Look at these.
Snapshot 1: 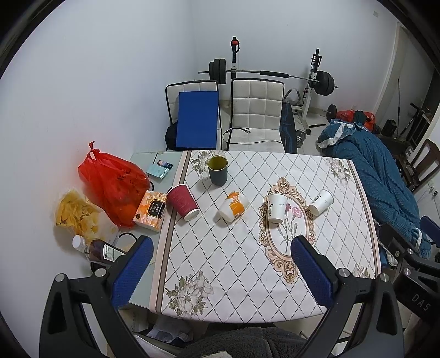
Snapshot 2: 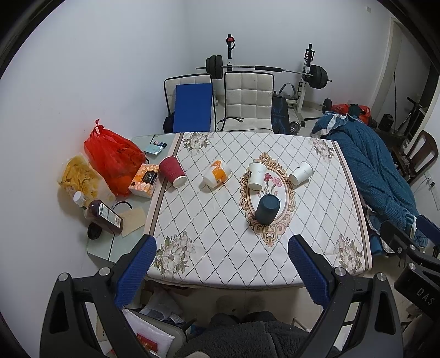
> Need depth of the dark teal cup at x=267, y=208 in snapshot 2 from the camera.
Approximately 476mm.
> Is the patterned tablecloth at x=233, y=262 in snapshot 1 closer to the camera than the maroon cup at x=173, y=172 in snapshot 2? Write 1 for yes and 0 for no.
1
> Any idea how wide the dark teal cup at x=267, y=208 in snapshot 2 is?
Approximately 64mm.
